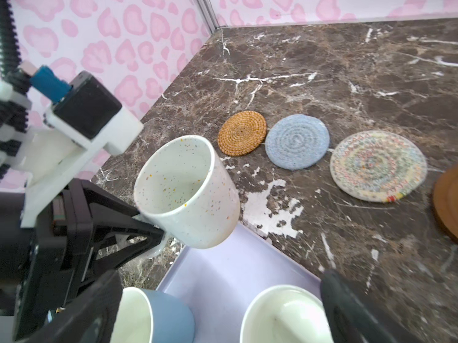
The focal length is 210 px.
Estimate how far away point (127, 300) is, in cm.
24.5
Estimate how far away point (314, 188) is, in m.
0.312
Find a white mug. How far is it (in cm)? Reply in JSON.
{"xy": [183, 168], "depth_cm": 24.9}
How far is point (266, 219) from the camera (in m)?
0.321
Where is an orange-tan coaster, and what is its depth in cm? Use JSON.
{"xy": [242, 133], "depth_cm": 42.3}
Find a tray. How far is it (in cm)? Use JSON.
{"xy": [218, 277], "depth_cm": 30.7}
